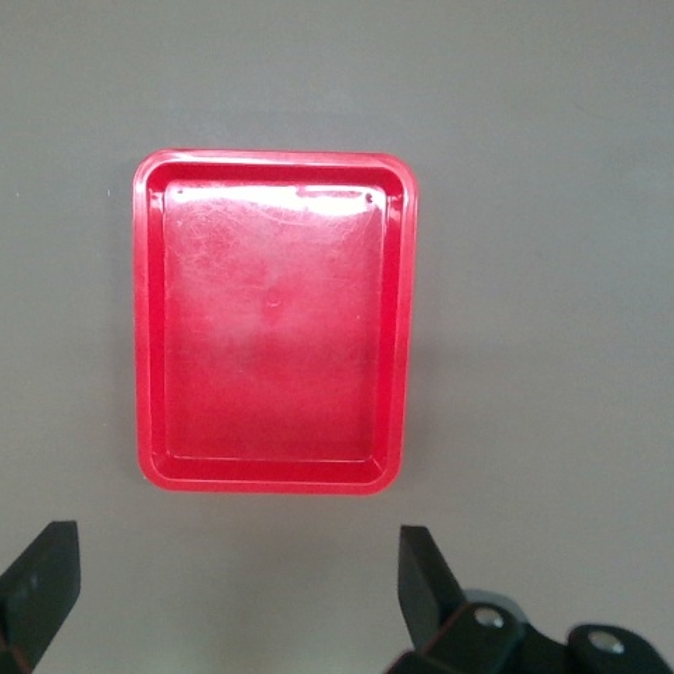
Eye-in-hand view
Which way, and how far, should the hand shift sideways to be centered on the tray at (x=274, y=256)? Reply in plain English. The left-right offset of the tray at (x=274, y=256) with respect to the end effector is 9 millimetres to the right.
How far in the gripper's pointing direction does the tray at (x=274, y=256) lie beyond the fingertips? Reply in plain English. To be level with the tray at (x=274, y=256), the gripper must still advance 392 millimetres.
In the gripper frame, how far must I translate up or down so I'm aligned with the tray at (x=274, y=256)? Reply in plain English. In the tool frame, the up-or-down offset from the tool line to the tray at (x=274, y=256) is 98 millimetres up.
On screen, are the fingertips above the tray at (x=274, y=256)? No.
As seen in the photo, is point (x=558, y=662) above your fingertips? No.
